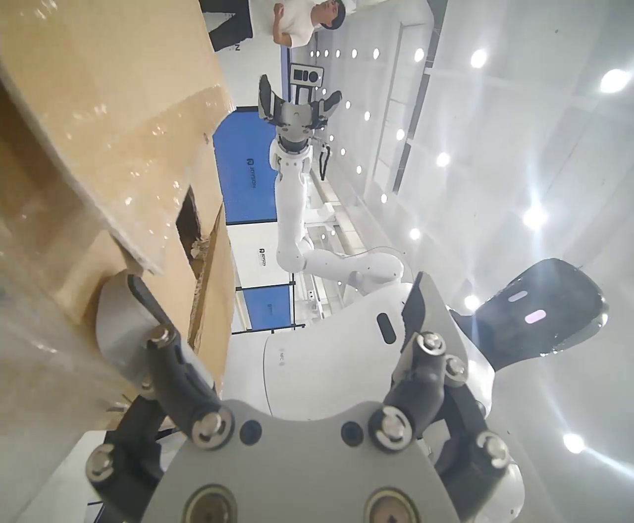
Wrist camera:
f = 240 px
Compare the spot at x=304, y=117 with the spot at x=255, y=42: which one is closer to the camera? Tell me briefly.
The spot at x=304, y=117 is the nearer one.
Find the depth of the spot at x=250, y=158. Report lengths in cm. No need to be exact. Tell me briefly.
It's about 286 cm away.
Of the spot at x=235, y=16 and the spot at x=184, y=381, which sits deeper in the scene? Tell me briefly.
The spot at x=235, y=16 is more distant.
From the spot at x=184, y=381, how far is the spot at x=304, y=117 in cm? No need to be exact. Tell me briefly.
It's about 46 cm.
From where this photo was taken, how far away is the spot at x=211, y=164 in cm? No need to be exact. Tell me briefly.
Roughly 30 cm from the viewpoint.
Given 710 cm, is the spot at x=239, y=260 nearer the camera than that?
yes
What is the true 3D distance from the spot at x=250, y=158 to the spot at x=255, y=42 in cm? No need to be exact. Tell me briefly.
The distance is about 110 cm.
